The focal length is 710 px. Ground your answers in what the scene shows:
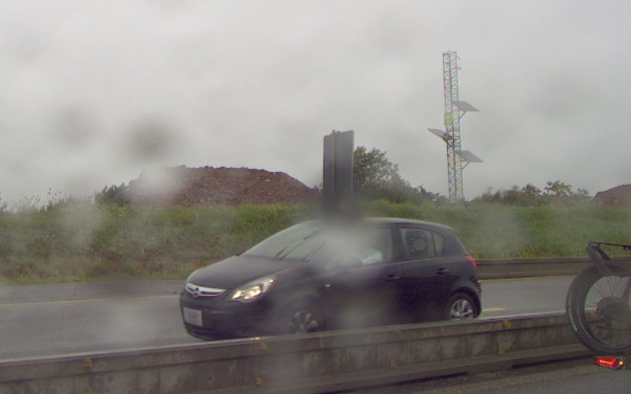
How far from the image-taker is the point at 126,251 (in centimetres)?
2094

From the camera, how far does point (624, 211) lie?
551 centimetres

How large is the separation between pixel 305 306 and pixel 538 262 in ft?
10.2

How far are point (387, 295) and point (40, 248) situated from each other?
14.3 m

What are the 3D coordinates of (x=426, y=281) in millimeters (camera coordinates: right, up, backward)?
(834, -635, -5774)

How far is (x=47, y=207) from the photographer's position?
23296mm

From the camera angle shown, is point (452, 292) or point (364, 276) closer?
point (452, 292)

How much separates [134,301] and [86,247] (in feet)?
33.6

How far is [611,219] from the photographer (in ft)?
18.2

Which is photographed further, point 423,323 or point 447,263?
point 423,323

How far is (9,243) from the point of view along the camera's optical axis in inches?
764

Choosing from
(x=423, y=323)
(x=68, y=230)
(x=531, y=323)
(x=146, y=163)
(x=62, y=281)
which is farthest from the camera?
(x=146, y=163)

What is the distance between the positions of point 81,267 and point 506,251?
15.9 meters

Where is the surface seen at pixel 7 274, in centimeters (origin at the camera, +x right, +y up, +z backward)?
(-758, -183, -1648)

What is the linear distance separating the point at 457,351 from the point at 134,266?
14324 millimetres

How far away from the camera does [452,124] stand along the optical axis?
49.2 metres

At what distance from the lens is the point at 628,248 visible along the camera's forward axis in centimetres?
544

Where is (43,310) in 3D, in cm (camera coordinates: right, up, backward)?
(-394, -158, -977)

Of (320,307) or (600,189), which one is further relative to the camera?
(320,307)

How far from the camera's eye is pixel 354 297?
8.07 meters

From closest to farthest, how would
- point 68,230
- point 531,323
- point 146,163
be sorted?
point 531,323 → point 68,230 → point 146,163

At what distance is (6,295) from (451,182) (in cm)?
4031

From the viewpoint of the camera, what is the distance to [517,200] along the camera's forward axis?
5664mm
